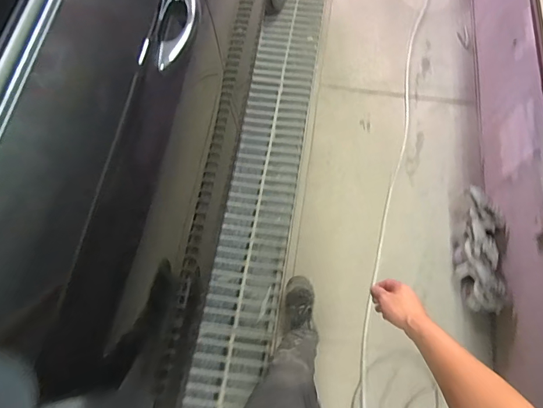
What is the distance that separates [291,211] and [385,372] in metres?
0.68

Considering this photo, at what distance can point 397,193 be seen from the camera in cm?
153.2

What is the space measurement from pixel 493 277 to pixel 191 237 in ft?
3.36

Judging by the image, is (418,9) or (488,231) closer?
(488,231)

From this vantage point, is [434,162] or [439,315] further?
[434,162]

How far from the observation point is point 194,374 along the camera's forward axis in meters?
1.40

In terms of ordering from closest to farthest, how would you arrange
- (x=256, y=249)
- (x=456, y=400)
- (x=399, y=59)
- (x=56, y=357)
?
(x=456, y=400) → (x=56, y=357) → (x=256, y=249) → (x=399, y=59)

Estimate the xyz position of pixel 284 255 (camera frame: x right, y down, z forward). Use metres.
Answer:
(0.054, 0.199, 1.497)

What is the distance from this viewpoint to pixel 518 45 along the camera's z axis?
1387mm

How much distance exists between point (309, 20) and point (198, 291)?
1.49 meters

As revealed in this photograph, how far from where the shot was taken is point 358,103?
66.07 inches

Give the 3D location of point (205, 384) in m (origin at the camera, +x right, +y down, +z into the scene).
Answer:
(-0.232, 0.646, 1.407)

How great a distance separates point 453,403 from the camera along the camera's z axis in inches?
18.08

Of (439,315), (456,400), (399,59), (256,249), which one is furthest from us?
(399,59)

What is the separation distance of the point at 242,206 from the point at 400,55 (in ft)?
3.46

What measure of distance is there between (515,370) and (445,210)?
0.62m

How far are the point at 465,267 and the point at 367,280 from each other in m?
0.36

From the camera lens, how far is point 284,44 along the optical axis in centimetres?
188.5

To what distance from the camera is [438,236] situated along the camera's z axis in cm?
144.6

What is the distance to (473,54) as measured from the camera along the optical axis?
1.82 metres

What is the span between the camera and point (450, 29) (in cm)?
185.0

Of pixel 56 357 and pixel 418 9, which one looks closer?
pixel 56 357

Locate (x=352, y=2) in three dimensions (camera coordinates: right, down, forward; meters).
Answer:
(0.416, -1.029, 1.951)
